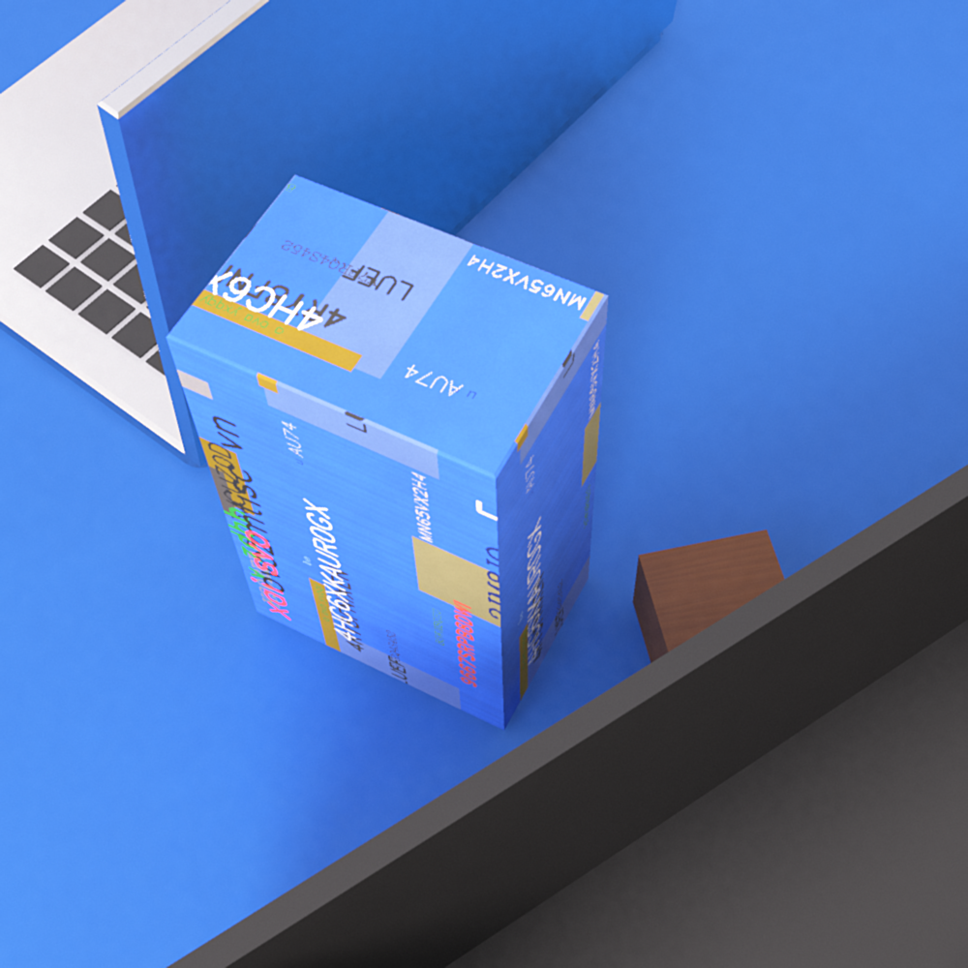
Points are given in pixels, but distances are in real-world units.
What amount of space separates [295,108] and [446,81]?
0.290 ft

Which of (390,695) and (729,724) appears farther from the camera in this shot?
(390,695)

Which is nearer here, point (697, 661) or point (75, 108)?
point (697, 661)

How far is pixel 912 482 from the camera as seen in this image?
0.555 m

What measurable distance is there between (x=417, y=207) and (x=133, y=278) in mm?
120

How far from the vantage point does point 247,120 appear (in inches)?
17.44

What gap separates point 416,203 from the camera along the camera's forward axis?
57.2 centimetres

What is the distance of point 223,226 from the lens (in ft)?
1.533

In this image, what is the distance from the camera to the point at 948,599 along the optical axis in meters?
0.484

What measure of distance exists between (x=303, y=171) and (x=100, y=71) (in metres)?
0.224

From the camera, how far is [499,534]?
39.7 cm

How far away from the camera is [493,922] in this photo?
456 mm

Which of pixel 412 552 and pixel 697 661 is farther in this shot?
pixel 412 552

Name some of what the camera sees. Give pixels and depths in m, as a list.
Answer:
- laptop (243,132): 0.445 m

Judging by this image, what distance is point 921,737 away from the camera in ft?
1.635

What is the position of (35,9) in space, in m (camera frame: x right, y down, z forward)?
(-0.211, -0.223, 0.705)

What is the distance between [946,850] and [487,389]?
0.732 ft

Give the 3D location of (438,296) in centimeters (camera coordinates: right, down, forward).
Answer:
(-1.2, -5.0, 40.2)
